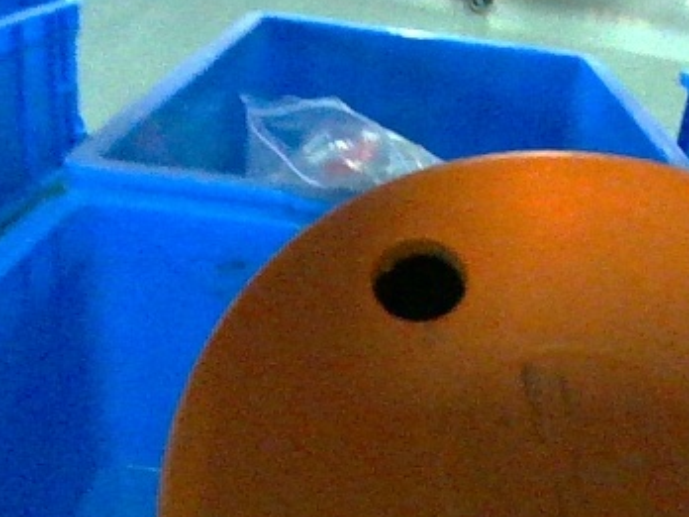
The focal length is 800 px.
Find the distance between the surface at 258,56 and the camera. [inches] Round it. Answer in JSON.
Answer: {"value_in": 30}
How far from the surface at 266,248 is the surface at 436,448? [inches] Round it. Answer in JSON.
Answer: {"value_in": 12}
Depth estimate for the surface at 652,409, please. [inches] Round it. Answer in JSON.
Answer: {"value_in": 3}
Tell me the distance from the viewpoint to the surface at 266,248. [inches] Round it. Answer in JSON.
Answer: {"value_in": 15}
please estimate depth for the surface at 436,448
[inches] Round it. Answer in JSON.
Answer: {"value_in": 3}
